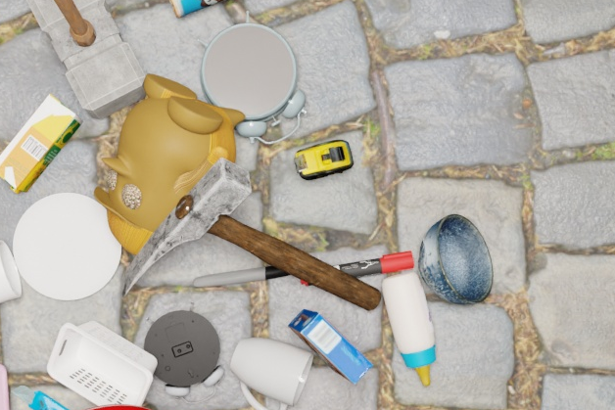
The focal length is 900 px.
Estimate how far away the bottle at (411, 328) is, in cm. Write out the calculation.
Edge pixels: (397, 273), (428, 386)
Physical span ≈ 14.7 cm
Span in pixels = √((428 − 397)² + (386 − 273)²) = 117 px
Depth = focal length × physical span / span in pixels = 900 × 14.7 / 117 = 113.1 cm
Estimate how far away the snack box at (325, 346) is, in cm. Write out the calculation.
Edge pixels: (297, 314), (362, 376)
Physical span ≈ 10.8 cm
Span in pixels = √((362 − 297)² + (376 − 314)²) = 90 px
Depth = focal length × physical span / span in pixels = 900 × 10.8 / 90 = 108.0 cm
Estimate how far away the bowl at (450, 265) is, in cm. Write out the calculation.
Edge pixels: (456, 214), (456, 304)
Physical span ≈ 11.3 cm
Span in pixels = 304 − 214 = 90 px
Depth = focal length × physical span / span in pixels = 900 × 11.3 / 90 = 113.0 cm
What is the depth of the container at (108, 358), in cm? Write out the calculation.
Edge pixels: (55, 340), (147, 395)
Physical span ≈ 13.1 cm
Span in pixels = √((147 − 55)² + (395 − 340)²) = 107 px
Depth = focal length × physical span / span in pixels = 900 × 13.1 / 107 = 110.2 cm
